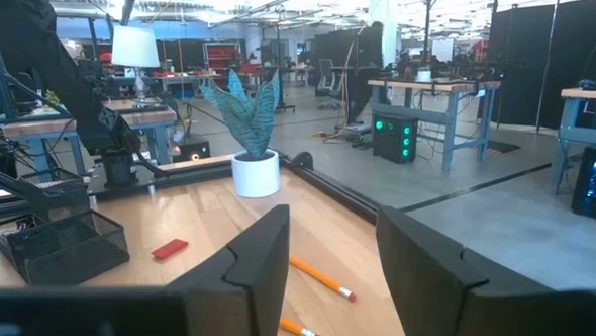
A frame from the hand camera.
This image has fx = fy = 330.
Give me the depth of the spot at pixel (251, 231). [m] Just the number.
0.085
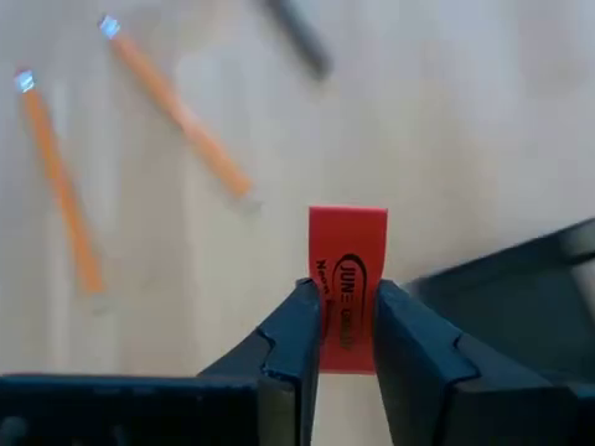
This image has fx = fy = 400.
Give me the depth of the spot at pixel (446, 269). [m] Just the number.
0.252
